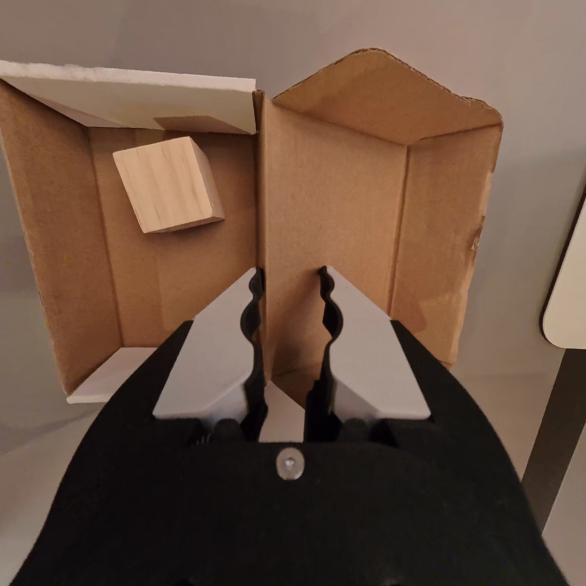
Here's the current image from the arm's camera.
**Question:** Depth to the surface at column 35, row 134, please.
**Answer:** Approximately 11.4 centimeters.

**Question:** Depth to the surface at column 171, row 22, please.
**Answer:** Approximately 14.0 centimeters.

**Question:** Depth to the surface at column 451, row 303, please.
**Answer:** Approximately 16.5 centimeters.

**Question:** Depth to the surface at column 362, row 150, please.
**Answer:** Approximately 14.7 centimeters.

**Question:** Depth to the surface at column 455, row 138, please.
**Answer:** Approximately 14.7 centimeters.

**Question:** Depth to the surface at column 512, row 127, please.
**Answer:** Approximately 16.8 centimeters.

